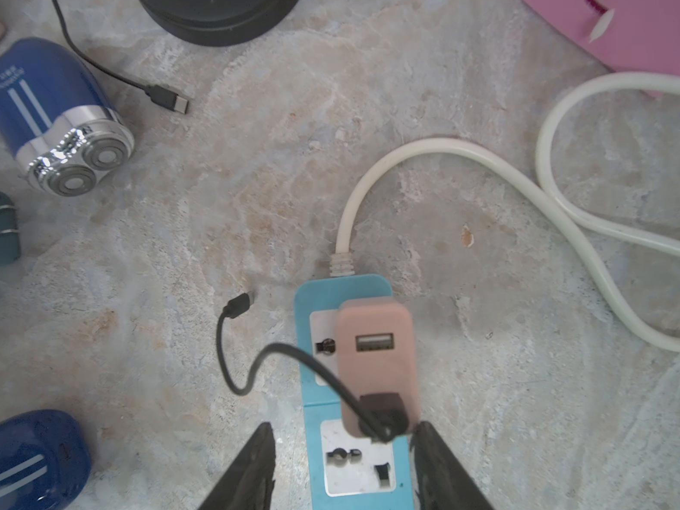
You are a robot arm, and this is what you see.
- Say the depth of the blue power strip at pixel (x=354, y=469). [cm] No need to be exact.
- It's about 14 centimeters away.
- Let me know the depth of the surface at (x=579, y=252). [cm] No need to be exact.
- Approximately 17 centimeters.
- In this picture, how far from the camera is the blue electric shaver at pixel (x=53, y=116), in cm? No need to be exact.
- I'd estimate 15 centimeters.
- If you measured straight from the blue electric shaver at pixel (x=53, y=116) to the loose USB plug at pixel (x=170, y=100) with a ruler, what would you get, in cm? No need to be exact.
- It comes to 6 centimeters.
- How far from the camera would you say the loose USB plug at pixel (x=170, y=100) is, in cm? No need to be exact.
- Roughly 18 centimeters from the viewpoint.
- How far back from the lens is the surface at (x=573, y=473), in cm? No need to be exact.
- The depth is 16 centimeters.
- Next: the surface at (x=215, y=433) or the surface at (x=323, y=354), which is closer to the camera?
- The surface at (x=323, y=354) is nearer.
- How far would I have to move to get from the blue power strip at pixel (x=354, y=469) to the surface at (x=256, y=235) in a straight line, in cm? No need to be exact.
- It comes to 13 centimeters.
